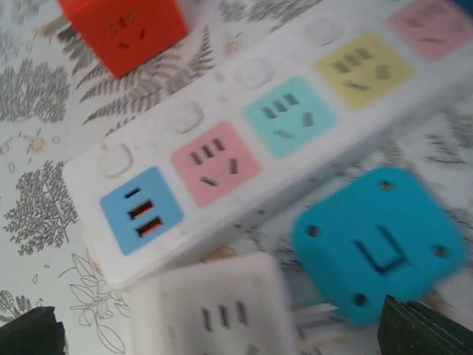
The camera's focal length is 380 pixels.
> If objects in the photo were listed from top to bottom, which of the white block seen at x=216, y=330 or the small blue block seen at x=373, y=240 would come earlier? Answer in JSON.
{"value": "the small blue block"}
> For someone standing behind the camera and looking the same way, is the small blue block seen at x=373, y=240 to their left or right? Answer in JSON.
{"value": "right"}
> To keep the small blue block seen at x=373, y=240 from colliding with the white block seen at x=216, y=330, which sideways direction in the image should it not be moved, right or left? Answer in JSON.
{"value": "left"}
